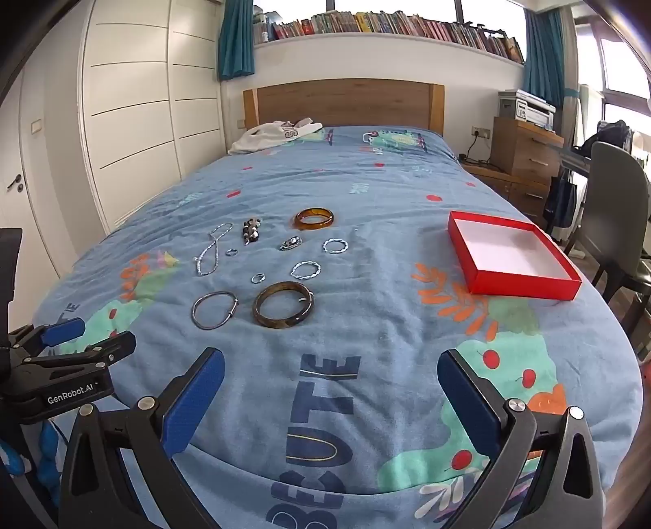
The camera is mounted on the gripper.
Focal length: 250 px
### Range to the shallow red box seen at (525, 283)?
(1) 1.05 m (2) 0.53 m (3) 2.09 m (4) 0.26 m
(4)

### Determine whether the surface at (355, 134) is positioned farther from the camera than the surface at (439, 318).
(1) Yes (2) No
(1)

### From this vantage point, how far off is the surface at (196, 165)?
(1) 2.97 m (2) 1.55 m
(2)

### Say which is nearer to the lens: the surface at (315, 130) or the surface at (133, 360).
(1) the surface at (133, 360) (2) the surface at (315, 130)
(1)

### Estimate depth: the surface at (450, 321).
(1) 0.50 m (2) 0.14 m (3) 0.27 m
(3)

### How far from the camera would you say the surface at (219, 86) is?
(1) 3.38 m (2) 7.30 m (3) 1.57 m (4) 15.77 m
(3)

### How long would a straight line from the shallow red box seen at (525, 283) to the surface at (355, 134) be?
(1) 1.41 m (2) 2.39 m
(1)

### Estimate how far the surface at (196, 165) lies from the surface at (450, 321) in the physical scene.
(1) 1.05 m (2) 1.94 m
(2)

